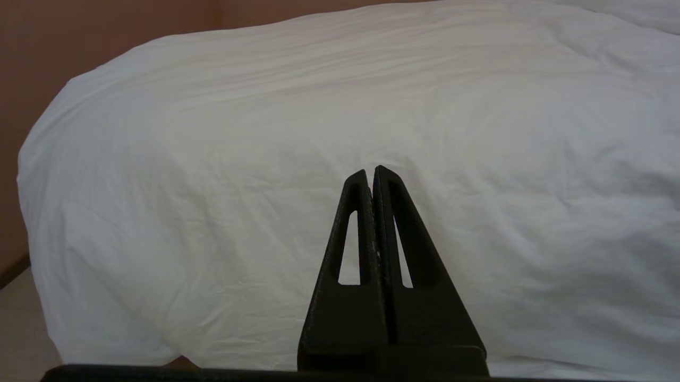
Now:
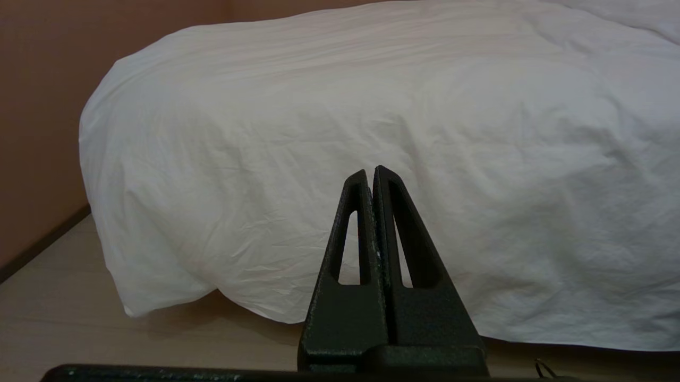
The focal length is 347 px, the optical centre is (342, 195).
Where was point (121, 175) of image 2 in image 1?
[63, 227]
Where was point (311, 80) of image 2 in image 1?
[295, 107]
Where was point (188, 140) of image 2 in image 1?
[143, 184]
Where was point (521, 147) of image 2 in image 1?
[567, 198]
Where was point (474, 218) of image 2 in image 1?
[505, 289]
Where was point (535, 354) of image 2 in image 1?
out of view
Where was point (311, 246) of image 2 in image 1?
[296, 319]
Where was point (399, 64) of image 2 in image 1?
[404, 85]
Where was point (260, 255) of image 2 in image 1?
[235, 326]
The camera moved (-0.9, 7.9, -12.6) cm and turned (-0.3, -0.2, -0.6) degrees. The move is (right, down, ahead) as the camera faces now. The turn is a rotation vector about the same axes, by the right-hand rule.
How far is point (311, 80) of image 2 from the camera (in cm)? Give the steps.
In image 1: (295, 107)
Lens distortion: small
Without the rotation = (295, 107) rotated by (0.3, 0.2, 0.6) degrees = (297, 105)
Shift in y = 105 - 80 = 25 px
Pixels from centre = 105 - 195 = -90 px
Depth = (focal length · move down - pixels from centre · move ahead) / shift = (347 · 7.9 - (-90) · (-12.6)) / 25 = (2741.3 - 1134) / 25 = 1607.3 / 25 = 64.3 cm
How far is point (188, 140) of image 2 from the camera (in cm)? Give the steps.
In image 1: (143, 184)
Lens distortion: small
Without the rotation = (143, 184) rotated by (0.3, 0.2, 0.6) degrees = (145, 180)
Shift in x = 145 - 188 = -43 px
Pixels from centre = 145 - 342 = -197 px
Depth = (focal length · move right - pixels from centre · move ahead) / shift = (347 · (-0.9) - (-197) · (-12.6)) / (-43) = (-312.3 - 2482.2) / (-43) = -2794.5 / (-43) = 65.0 cm
